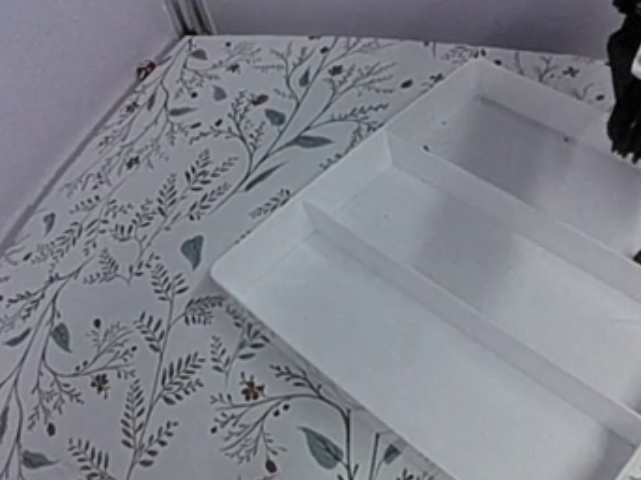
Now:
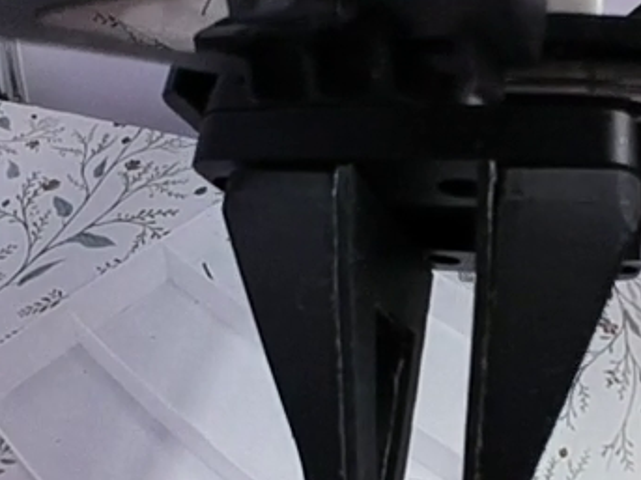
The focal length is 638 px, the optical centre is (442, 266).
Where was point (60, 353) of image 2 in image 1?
[297, 244]
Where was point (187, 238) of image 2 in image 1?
[404, 126]
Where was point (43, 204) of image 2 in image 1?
[256, 117]
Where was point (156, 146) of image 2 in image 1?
[354, 51]
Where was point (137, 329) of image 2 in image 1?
[368, 213]
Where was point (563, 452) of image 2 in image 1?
out of view
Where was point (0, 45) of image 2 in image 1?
out of view
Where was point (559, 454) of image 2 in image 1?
out of view
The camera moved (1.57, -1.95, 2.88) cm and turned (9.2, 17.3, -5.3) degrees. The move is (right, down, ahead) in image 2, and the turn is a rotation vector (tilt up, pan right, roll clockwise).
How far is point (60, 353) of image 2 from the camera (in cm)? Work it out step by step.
Match in image 1: (297, 244)
Lens distortion: too large to triangulate
Estimated depth: about 34.7 cm
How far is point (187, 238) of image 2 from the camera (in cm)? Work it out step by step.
Match in image 1: (404, 126)
Lens distortion: too large to triangulate
Estimated depth: about 41.2 cm
